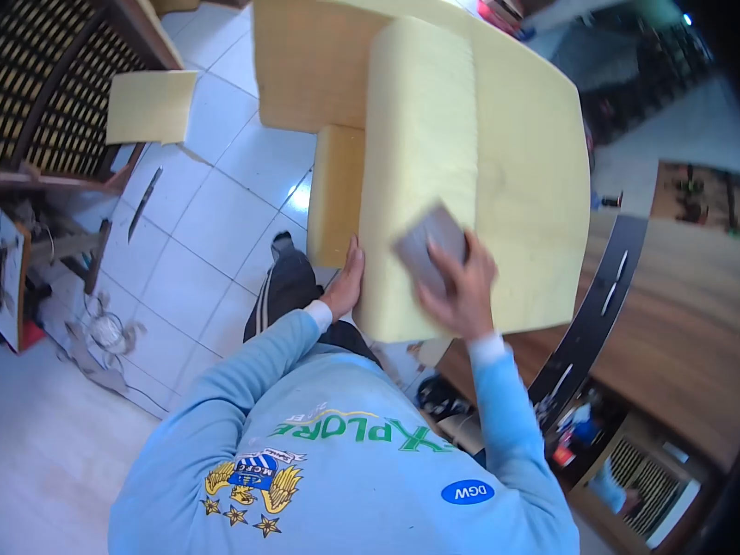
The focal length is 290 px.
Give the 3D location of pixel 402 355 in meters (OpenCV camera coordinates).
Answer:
(0.183, 0.432, 1.542)

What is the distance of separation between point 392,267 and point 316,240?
30.34 inches

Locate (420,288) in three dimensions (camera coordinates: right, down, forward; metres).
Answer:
(0.079, 0.017, 0.440)

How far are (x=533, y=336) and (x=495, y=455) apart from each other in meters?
0.809

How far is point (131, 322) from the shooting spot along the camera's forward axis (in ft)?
3.618

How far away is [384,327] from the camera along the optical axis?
0.470 m

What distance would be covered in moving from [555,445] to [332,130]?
159.1 centimetres

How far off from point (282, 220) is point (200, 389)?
3.534 ft

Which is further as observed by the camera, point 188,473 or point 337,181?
point 337,181

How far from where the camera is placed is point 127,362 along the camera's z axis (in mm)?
1108

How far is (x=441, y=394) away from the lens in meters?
1.548

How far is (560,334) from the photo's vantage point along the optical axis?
99.2 centimetres

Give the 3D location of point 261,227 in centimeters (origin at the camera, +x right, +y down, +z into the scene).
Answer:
(-50.4, -23.6, 125.2)

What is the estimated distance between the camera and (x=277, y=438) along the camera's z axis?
8.91 inches

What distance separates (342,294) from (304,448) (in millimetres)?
302

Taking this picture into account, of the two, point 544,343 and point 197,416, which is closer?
point 197,416

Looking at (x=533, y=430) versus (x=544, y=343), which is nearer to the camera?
(x=533, y=430)

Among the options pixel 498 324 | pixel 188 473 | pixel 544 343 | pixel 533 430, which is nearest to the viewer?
pixel 188 473

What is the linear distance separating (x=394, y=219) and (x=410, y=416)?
0.288m

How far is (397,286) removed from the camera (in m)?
0.453

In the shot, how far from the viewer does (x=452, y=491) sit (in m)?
0.187

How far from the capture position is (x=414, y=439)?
271mm

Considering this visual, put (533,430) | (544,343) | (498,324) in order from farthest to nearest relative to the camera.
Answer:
(544,343), (498,324), (533,430)
